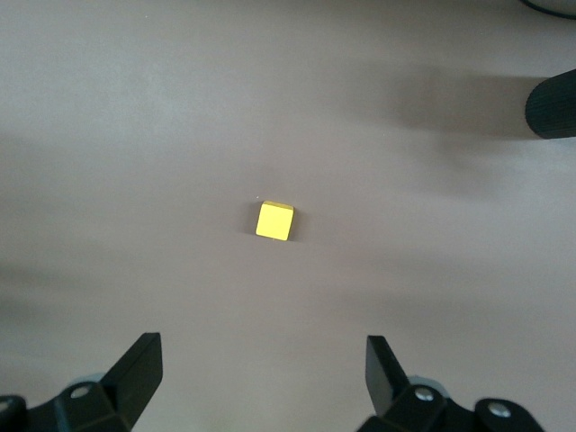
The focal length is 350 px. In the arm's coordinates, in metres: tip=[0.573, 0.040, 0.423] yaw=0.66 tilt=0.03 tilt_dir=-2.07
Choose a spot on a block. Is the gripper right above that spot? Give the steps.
Block: at (274, 222)
Where the gripper would land: (287, 225)
Error right in the picture ≈ -0.019 m
Error up in the picture ≈ 0.005 m
Picture right, in the arm's axes = (cos(yaw), sin(yaw)) = (cos(0.66), sin(0.66)) = (0.790, 0.613)
Picture up, in the arm's axes = (-sin(yaw), cos(yaw)) = (-0.613, 0.790)
Move = error right · picture right + error up · picture up = -0.019 · (0.790, 0.613) + 0.005 · (-0.613, 0.790) = (-0.018, -0.008) m
Goal = tip + move = (0.573, 0.040) + (-0.018, -0.008) = (0.555, 0.032) m
Distance to move = √((-0.018)² + (-0.008)²) = 0.01970 m
Lined up (within 0.02 m)? 0.01970 < 0.02, so yes
